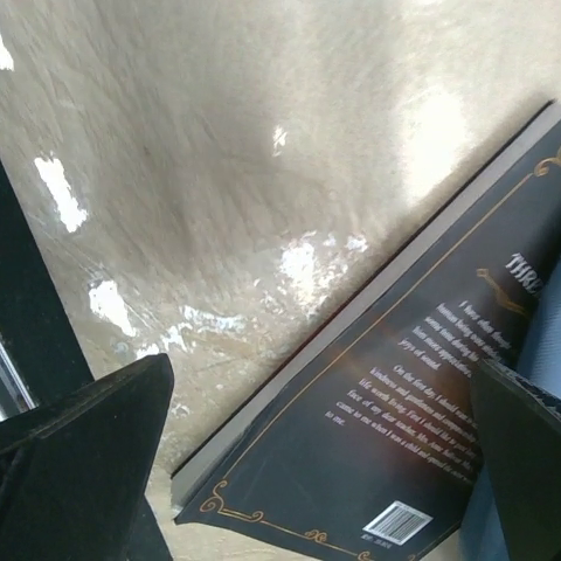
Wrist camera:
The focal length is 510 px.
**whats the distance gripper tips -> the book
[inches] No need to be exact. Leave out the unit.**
4

